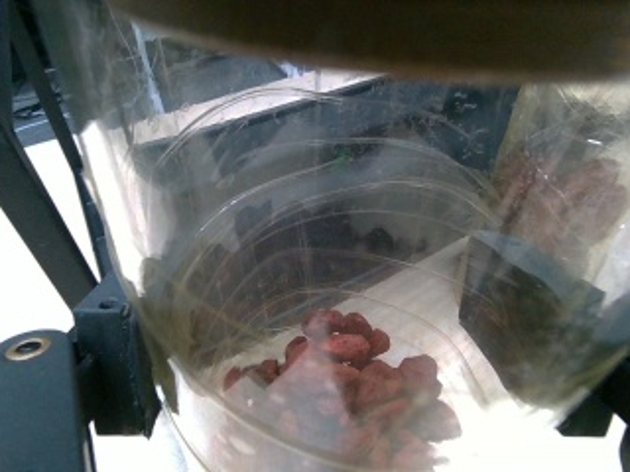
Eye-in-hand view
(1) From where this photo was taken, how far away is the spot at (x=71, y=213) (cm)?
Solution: Maybe 28.2 cm.
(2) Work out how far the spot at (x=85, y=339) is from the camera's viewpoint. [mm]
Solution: I'd estimate 73 mm.
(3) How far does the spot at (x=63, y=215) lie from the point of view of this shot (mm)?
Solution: It's about 282 mm away.
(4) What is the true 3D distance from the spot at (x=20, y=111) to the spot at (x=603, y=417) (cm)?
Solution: My estimate is 236.0 cm.
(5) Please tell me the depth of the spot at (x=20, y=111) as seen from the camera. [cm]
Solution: Around 188.3 cm.
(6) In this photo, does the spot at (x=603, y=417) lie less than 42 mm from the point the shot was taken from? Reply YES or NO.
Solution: NO
